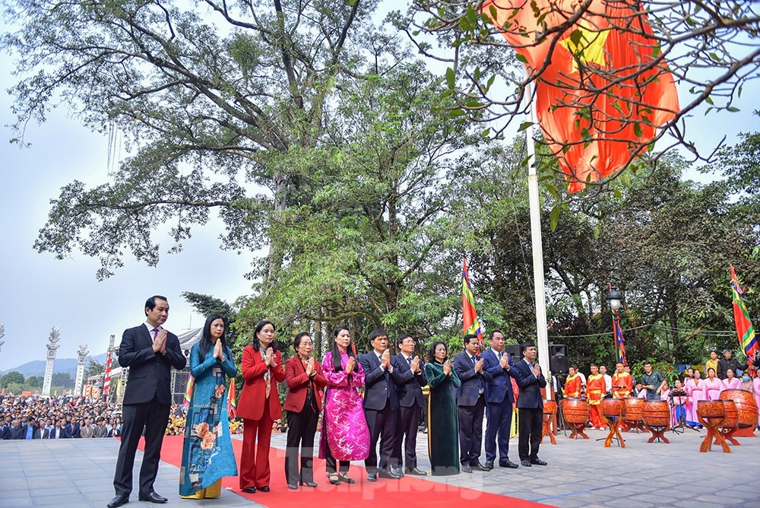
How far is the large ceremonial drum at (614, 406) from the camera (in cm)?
784.4
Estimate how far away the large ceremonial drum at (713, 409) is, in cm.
694.1
